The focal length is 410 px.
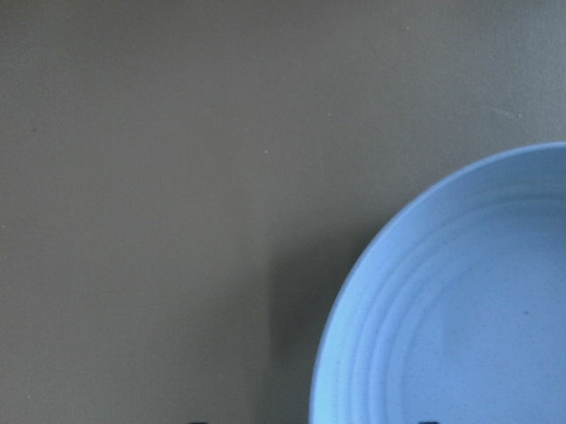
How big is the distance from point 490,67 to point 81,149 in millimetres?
201

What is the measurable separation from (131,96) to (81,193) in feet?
0.17

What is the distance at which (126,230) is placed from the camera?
0.622 feet

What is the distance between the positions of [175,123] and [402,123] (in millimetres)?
109

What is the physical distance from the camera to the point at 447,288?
192 mm

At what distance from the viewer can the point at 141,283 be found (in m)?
0.19

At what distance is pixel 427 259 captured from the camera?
0.620ft

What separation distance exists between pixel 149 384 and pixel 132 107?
0.13 m

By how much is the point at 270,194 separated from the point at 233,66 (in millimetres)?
64

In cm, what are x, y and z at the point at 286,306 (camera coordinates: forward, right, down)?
(19.1, 0.2, 4.3)

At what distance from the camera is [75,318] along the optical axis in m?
0.19

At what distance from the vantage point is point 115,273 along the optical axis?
0.19 metres

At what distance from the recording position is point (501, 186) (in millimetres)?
184

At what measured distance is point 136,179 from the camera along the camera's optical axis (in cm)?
19.2

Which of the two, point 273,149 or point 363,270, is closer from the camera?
point 363,270

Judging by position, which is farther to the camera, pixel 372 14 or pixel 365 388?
pixel 372 14

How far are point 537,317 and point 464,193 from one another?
0.07 m

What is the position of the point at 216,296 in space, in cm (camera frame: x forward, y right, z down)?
(19.0, -3.1, 3.8)

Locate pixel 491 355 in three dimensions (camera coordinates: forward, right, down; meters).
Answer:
(0.191, 0.096, 0.066)

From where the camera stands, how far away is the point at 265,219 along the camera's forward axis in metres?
0.19
